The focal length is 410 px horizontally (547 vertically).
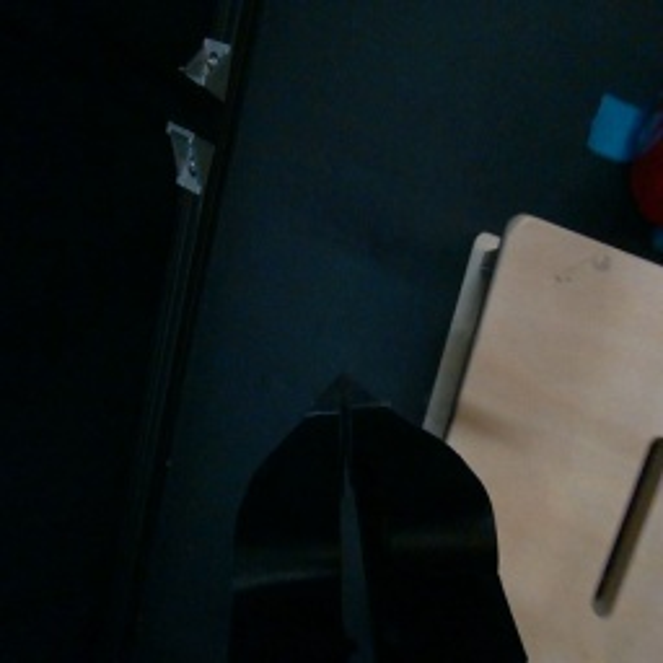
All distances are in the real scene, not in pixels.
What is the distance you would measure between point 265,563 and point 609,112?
0.914ft

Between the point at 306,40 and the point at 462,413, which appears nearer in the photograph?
the point at 462,413

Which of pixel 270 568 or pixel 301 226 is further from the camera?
pixel 301 226

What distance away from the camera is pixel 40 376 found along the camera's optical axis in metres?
0.23

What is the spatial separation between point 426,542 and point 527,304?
0.374 ft

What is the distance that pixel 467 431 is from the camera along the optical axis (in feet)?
0.56

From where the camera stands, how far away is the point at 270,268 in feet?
0.97

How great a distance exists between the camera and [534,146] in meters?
0.25

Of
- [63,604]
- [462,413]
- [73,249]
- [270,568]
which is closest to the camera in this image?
[270,568]

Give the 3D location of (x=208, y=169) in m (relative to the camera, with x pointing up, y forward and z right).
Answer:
(0.087, 0.283, -0.087)

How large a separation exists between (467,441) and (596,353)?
0.06 metres

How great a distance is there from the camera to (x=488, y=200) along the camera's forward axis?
26.0 centimetres

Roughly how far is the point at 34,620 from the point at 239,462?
158 millimetres

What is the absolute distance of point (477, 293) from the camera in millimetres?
265

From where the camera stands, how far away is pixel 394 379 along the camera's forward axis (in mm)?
286

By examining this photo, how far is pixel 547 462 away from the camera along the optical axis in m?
0.17

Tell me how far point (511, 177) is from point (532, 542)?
167mm

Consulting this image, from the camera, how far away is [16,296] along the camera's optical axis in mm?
205

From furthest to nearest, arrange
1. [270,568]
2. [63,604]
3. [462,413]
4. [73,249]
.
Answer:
[63,604], [73,249], [462,413], [270,568]

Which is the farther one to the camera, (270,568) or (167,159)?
(167,159)

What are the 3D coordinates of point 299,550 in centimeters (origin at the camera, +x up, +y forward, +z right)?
(-2.8, 7.0, -0.6)

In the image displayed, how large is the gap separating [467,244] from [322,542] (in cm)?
22.7

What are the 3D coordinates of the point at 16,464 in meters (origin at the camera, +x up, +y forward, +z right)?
(-0.056, 0.229, -0.180)
